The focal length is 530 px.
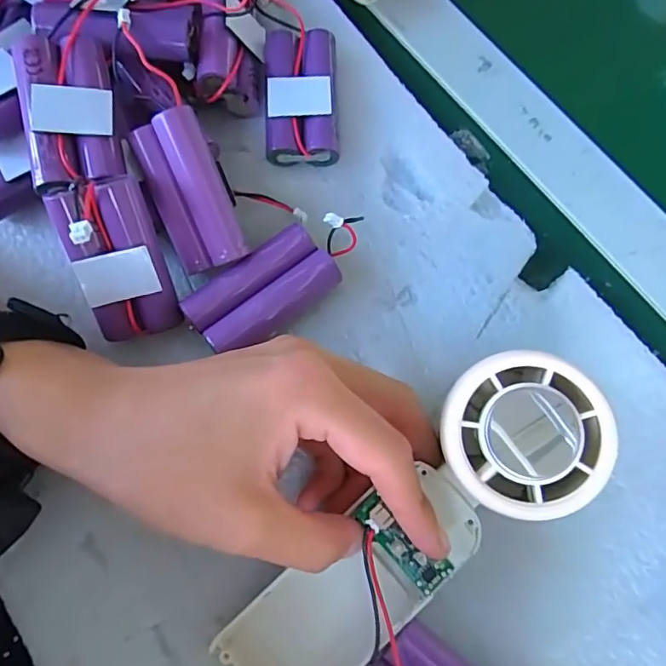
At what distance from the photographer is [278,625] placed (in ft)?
0.668

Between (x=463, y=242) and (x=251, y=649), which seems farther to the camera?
(x=463, y=242)

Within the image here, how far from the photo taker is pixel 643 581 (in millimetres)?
211

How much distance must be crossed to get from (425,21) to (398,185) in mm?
115

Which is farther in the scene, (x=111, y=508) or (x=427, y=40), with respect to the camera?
(x=427, y=40)

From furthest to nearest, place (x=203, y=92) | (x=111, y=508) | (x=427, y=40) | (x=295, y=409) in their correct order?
(x=427, y=40), (x=203, y=92), (x=111, y=508), (x=295, y=409)

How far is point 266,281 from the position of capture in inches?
9.37

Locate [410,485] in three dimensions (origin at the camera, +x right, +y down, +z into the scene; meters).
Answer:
(0.025, 0.050, 0.176)

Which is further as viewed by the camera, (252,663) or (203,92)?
(203,92)

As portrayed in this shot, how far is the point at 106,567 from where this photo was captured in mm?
218

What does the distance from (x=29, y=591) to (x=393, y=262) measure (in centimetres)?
20.9

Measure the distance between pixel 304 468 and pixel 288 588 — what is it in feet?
0.156

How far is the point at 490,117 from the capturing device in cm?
28.8

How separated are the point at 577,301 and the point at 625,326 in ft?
0.076

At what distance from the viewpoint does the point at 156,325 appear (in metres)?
0.236

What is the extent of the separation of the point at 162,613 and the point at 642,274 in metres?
0.266

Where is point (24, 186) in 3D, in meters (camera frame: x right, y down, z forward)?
(-0.145, -0.068, 0.249)

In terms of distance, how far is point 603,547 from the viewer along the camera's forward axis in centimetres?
21.7

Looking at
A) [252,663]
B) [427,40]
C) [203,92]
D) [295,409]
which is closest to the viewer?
[295,409]

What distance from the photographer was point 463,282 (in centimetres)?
24.6

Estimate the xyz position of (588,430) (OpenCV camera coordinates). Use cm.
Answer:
(8.4, 3.2, 17.5)

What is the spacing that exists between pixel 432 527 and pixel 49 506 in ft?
0.519

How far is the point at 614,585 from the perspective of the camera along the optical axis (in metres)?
0.212
